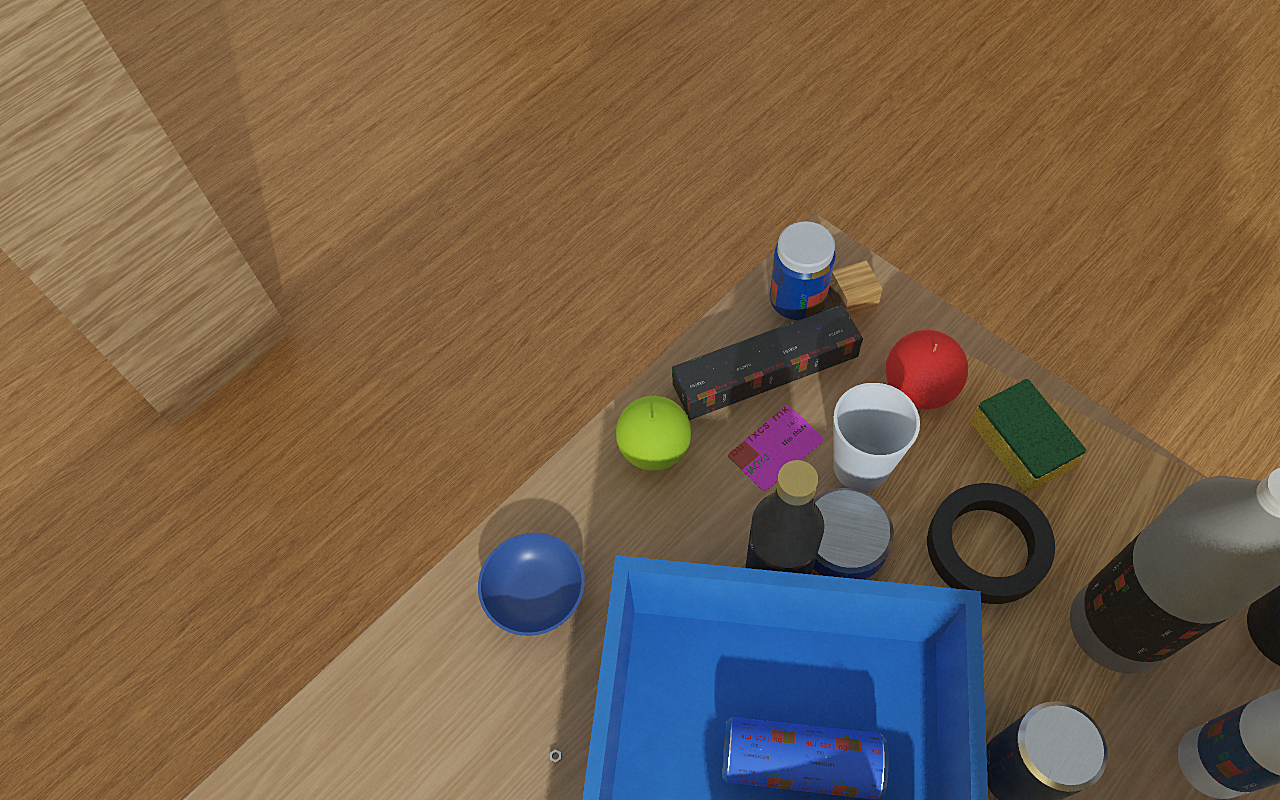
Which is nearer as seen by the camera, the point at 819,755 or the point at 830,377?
the point at 819,755

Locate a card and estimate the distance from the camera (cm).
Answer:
[775, 447], 105.2 cm

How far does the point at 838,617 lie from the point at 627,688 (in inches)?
7.85

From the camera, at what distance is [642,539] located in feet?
3.320

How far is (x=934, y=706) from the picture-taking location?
3.025 ft

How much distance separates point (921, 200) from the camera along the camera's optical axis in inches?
84.68

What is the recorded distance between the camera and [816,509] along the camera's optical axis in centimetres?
84.6

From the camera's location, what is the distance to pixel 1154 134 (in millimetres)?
2208

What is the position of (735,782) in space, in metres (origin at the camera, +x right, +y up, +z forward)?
(0.080, -0.319, 0.872)

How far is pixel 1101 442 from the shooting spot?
1.039 metres

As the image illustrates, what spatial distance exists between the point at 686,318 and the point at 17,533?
4.217ft

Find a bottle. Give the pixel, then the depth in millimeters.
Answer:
(787, 523), 823 millimeters

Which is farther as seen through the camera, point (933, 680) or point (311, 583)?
point (311, 583)

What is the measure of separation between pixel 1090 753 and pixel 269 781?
682mm

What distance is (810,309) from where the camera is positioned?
110.0 centimetres

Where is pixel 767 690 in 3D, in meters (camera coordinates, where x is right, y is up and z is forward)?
(0.114, -0.260, 0.935)

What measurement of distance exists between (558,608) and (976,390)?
47.9 centimetres

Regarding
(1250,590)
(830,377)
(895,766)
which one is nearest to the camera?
(1250,590)

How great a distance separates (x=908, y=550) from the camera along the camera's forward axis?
0.994m
